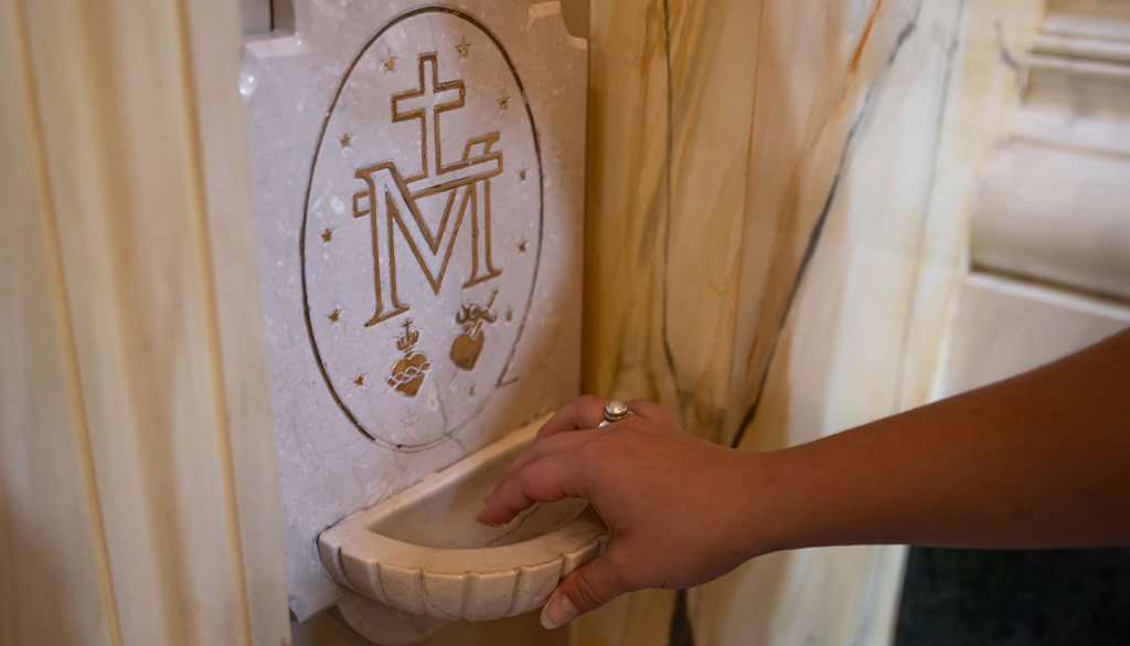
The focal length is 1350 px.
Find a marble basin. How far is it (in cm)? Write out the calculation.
Location: (460, 549)
Endpoints: (322, 560), (605, 528)
Size in pixels = sqrt((605 - 322)**2 + (560 - 528)**2) = 285 px
True size ~ 18.0 cm
Distance from the camera = focal length * true size / size in pixels = 1350 * 18.0 / 285 = 85.3 cm
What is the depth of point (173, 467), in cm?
71.6
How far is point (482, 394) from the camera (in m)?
0.96
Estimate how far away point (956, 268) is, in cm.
102.2
